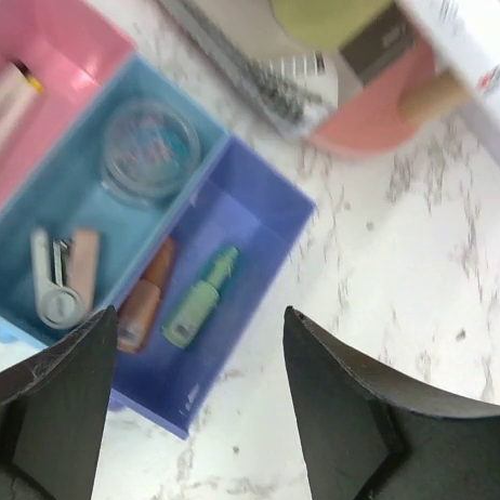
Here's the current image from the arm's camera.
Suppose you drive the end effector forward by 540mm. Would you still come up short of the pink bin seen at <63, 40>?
no
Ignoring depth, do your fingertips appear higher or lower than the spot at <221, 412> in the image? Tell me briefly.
In the image, the fingertips appear higher than the spot at <221, 412>.
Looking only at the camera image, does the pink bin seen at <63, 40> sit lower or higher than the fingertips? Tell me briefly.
In the camera image, the pink bin seen at <63, 40> appears higher than the fingertips.
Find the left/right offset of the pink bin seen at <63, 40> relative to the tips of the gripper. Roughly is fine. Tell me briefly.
For the pink bin seen at <63, 40>: 93mm to the left.
